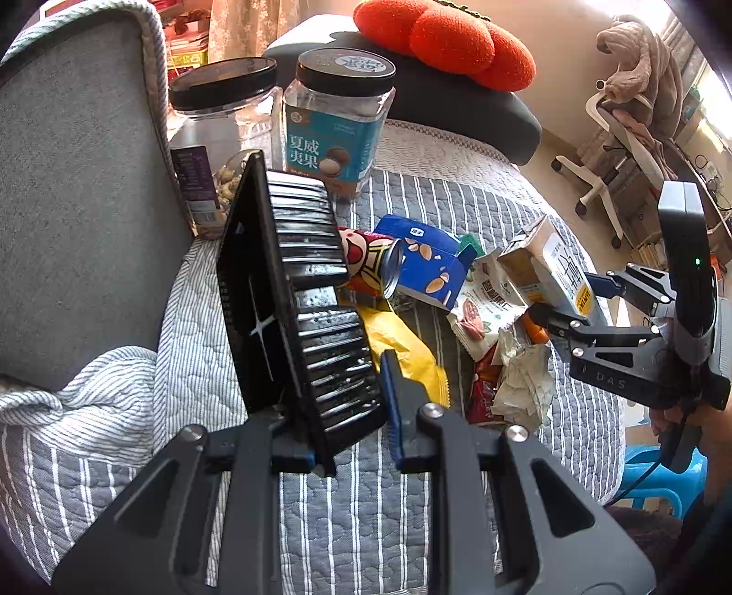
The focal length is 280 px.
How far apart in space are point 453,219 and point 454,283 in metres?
0.125

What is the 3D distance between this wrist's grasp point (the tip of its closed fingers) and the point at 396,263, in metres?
0.124

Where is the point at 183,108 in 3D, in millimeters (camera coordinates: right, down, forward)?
(-125, -132, 147)

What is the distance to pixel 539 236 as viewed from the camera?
6.52 inches

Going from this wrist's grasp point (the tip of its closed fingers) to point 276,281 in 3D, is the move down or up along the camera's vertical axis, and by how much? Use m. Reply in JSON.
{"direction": "up", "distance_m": 0.037}

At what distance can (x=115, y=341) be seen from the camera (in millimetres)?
136

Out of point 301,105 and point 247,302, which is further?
point 301,105

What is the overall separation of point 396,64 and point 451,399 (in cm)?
48.7

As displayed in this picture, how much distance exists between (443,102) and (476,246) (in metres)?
0.296

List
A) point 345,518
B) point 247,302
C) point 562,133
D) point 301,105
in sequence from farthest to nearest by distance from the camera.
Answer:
point 562,133, point 301,105, point 345,518, point 247,302

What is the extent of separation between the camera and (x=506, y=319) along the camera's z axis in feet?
0.783

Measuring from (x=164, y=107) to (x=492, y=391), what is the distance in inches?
13.44

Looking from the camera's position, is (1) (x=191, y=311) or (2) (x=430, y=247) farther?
(2) (x=430, y=247)

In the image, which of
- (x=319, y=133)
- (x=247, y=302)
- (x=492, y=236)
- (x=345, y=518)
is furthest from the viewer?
(x=492, y=236)

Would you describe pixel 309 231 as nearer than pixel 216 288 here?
Yes

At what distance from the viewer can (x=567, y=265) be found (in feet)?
0.549

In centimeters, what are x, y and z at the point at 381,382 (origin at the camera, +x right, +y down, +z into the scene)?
(1.0, 3.4, 9.7)

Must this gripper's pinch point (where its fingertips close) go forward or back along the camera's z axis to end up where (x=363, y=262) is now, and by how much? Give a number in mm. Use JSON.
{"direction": "forward", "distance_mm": 84}

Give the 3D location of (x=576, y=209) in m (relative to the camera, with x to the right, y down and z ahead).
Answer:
(1.044, -0.367, 0.975)

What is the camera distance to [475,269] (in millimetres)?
267

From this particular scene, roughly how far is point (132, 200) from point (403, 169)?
32.9 centimetres

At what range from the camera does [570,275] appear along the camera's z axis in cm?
16.7

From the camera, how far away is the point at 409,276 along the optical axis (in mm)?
253

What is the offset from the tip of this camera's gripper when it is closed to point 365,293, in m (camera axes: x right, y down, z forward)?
(0.010, -0.031, 0.101)

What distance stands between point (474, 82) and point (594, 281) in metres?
0.409

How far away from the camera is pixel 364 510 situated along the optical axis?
0.593 feet

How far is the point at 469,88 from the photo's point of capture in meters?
0.371
